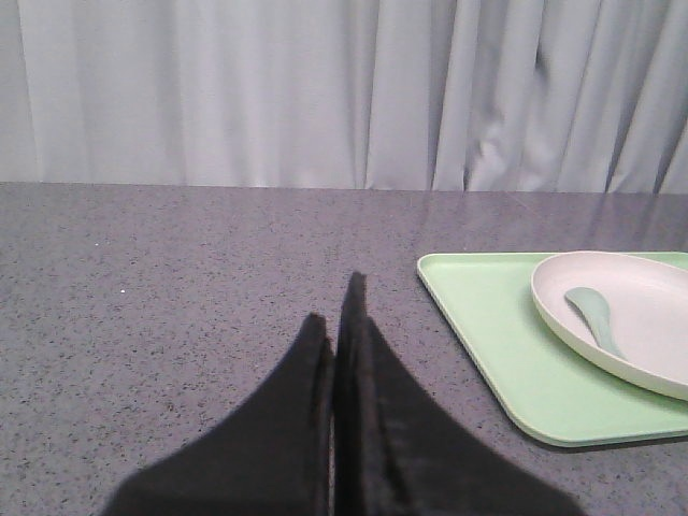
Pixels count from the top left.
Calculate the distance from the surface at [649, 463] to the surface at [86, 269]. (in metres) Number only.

0.496

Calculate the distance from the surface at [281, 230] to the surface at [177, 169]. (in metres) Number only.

0.203

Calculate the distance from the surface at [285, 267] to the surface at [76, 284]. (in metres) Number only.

0.196

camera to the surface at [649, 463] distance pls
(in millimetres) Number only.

354

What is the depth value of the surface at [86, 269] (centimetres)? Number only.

51.5

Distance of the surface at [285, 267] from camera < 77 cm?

Yes

